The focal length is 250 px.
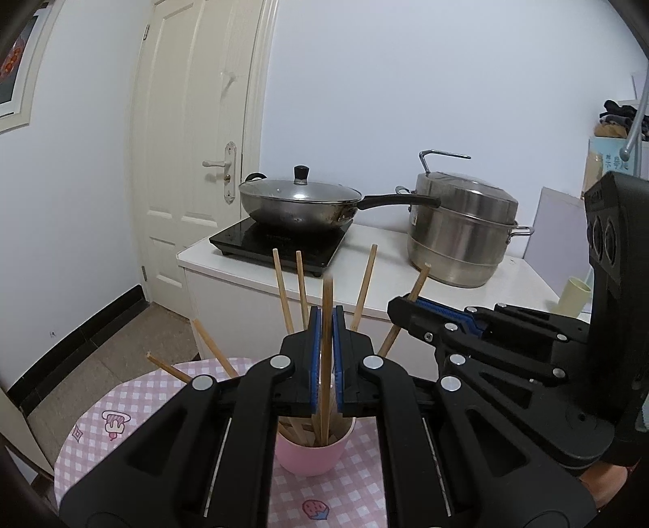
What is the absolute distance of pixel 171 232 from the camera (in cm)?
114.7

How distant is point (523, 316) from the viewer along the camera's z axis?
0.379 ft

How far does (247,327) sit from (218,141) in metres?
0.776

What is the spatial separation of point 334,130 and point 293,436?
0.848m

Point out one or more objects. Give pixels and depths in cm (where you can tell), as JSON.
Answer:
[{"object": "pink cup", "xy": [312, 454], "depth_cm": 16.5}, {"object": "pink checked tabletop", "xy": [121, 406]}, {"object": "upright wooden chopstick", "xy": [326, 300], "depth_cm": 13.5}]

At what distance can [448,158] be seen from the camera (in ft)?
2.409

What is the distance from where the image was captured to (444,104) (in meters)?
0.669

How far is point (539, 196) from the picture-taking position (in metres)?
0.678

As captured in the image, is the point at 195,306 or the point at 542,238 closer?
the point at 195,306

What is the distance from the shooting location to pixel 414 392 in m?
0.062

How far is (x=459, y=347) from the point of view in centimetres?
9.6

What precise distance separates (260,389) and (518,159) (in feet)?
3.266

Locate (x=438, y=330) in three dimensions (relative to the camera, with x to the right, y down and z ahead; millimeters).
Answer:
(56, 40, 114)

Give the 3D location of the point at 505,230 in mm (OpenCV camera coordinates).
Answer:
(400, -45, 457)

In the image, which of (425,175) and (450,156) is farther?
(450,156)

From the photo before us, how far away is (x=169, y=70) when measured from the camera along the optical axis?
81.3 cm

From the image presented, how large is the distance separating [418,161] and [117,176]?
158.1 centimetres
